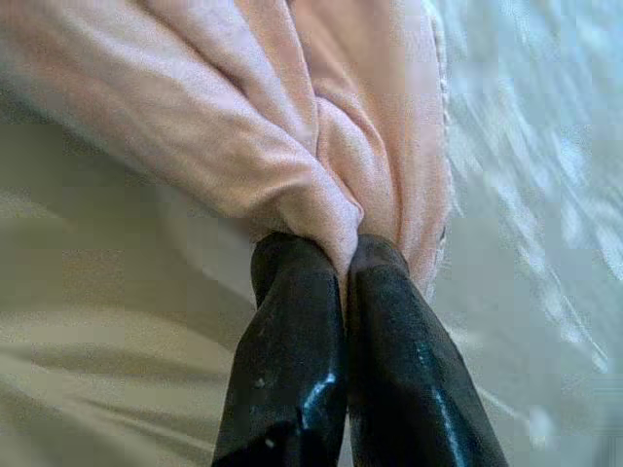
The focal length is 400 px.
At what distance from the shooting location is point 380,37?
0.104m

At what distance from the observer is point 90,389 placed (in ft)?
0.385

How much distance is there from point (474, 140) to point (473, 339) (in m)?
0.111

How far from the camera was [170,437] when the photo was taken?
4.86 inches

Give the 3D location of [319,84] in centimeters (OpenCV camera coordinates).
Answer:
(0.3, -3.8, 10.2)

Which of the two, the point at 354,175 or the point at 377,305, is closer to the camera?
the point at 377,305

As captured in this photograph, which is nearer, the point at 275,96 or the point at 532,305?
the point at 275,96

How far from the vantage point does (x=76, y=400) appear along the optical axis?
11.6cm

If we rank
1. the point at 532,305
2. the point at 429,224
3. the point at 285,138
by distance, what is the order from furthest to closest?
the point at 532,305
the point at 429,224
the point at 285,138

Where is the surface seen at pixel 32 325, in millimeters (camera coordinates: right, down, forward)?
(-80, 28, 113)

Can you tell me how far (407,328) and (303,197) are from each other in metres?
0.031

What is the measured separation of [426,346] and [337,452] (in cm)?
2.2

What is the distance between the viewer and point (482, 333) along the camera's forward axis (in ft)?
0.604

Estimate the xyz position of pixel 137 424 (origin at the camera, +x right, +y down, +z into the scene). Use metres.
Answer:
(-0.053, 0.060, 0.121)

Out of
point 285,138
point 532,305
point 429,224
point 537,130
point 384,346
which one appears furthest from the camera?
point 537,130

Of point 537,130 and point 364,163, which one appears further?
point 537,130

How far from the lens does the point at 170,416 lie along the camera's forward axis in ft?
0.406

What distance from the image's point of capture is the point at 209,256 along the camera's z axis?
5.00 inches

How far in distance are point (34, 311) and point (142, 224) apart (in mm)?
39

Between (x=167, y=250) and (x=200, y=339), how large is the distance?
0.031m

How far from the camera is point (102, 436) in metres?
0.118

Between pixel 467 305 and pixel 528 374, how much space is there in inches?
1.92

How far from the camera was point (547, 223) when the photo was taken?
0.232m
